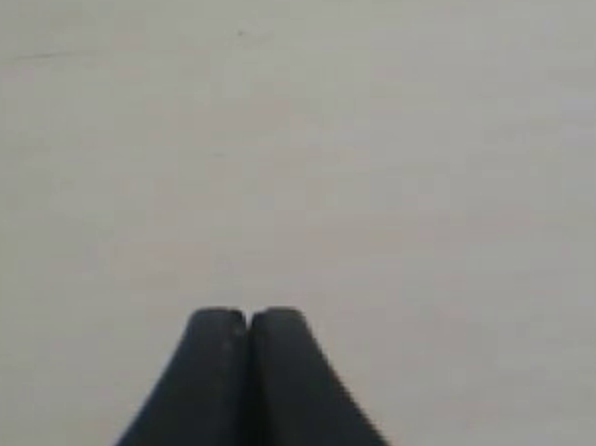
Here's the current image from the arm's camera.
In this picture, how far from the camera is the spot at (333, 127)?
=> Looks like 47.9 centimetres.
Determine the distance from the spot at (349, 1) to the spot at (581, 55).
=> Best guess: 14.0 centimetres.
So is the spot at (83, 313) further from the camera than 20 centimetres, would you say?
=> yes
